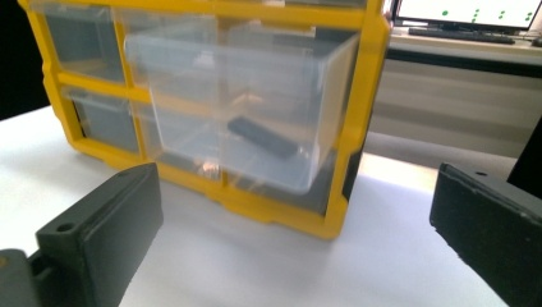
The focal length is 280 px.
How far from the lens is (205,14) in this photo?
23.4 cm

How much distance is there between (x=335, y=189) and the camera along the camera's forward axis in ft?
0.835

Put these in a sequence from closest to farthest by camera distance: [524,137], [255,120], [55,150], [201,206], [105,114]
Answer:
[255,120] < [201,206] < [105,114] < [55,150] < [524,137]

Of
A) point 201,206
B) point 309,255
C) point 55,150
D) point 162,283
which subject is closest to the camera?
point 162,283

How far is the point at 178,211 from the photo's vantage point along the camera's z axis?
0.314 m

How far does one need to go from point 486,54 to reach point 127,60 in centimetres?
111.6

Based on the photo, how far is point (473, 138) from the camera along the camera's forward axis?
1353 millimetres

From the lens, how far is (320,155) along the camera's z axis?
6.63 inches

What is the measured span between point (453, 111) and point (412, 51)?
56.5 cm

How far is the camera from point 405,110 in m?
1.407

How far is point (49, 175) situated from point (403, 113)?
145.2cm

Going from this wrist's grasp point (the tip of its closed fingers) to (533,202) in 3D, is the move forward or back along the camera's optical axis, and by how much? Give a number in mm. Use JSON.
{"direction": "back", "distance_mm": 48}

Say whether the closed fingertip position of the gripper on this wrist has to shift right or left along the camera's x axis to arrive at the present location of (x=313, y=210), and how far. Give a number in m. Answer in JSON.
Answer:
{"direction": "right", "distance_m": 0.035}

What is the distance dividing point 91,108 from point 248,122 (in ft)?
0.974

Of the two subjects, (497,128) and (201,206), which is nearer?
(201,206)

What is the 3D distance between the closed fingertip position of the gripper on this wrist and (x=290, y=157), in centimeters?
5.6

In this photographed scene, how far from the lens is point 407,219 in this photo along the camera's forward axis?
318mm

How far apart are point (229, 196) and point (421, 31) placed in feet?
4.748

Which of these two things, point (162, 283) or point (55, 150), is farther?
point (55, 150)

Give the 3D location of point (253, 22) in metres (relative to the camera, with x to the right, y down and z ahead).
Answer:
(-0.013, -0.105, 0.223)

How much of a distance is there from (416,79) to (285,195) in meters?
1.297

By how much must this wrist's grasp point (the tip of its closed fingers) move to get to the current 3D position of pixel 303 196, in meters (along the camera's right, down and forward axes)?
(0.025, 0.037, 0.170)

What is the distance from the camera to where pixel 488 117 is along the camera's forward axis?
1284mm

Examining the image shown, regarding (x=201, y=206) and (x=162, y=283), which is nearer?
(x=162, y=283)

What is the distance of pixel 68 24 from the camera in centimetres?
31.3

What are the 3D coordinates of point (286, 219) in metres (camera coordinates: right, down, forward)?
(0.017, 0.069, 0.289)

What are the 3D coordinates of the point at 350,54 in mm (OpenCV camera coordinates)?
(54, -66, 185)
